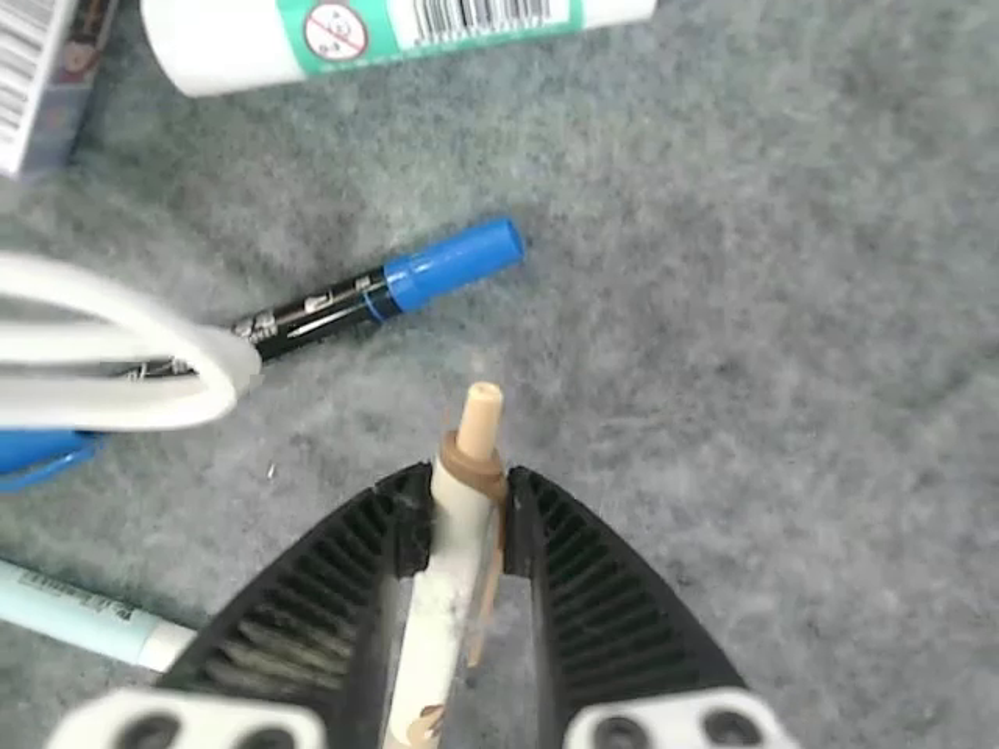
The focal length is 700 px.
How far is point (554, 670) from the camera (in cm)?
8.7
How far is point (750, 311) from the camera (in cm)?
14.8
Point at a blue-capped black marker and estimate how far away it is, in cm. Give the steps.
Pixel: (394, 289)
Opposite edges: (371, 269), (390, 317)
Apparent span = sqrt((390 - 371)^2 + (317 - 269)^2) = 52 px
Actual span: about 1.0 cm
Distance = focal length * actual span / apparent span = 700 * 1.0 / 52 = 13.5 cm
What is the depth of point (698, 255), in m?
0.144
